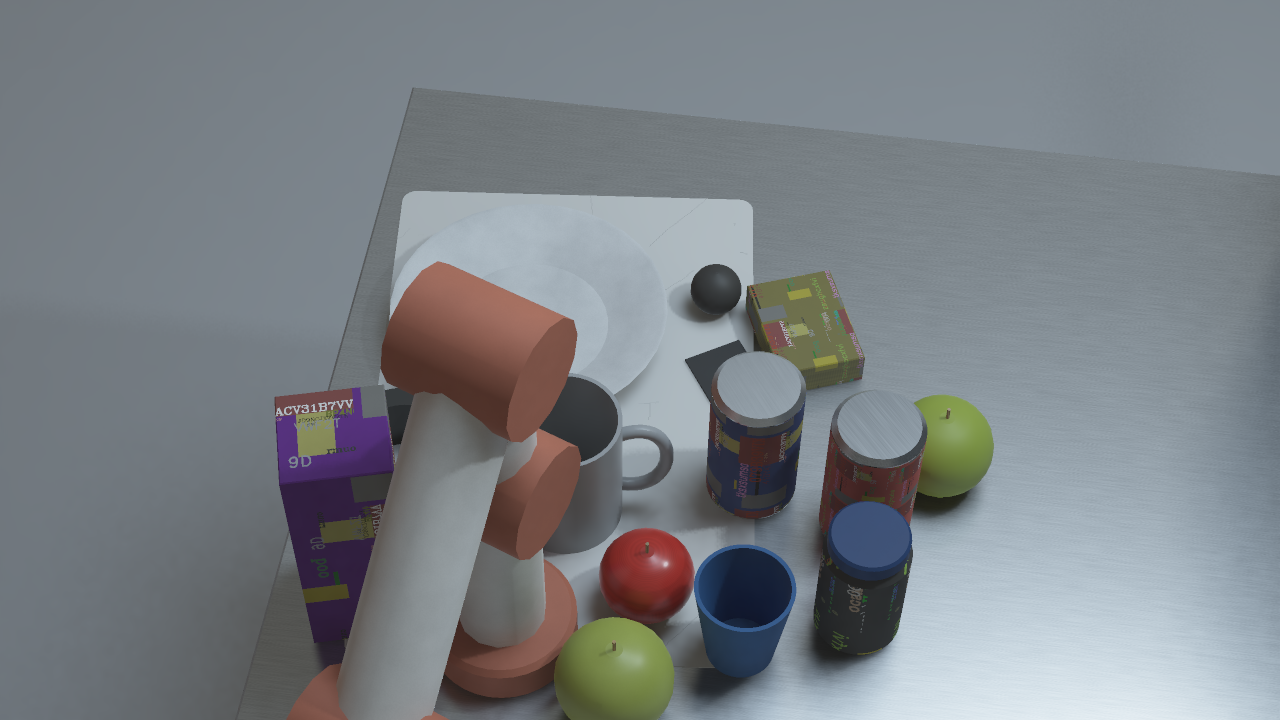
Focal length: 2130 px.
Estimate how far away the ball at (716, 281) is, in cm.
166.1
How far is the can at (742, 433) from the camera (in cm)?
149.8
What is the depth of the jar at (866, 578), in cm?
141.2
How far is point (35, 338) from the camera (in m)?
2.48
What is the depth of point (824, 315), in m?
1.64
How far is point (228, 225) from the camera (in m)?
2.59
